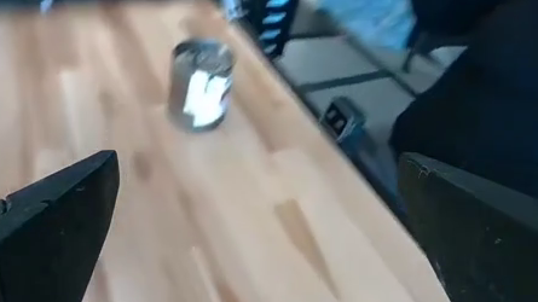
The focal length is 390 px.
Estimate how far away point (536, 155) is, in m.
0.503
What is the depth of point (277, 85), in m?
0.622
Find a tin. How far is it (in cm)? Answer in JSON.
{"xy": [203, 58], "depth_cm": 47.4}
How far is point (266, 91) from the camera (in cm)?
60.3
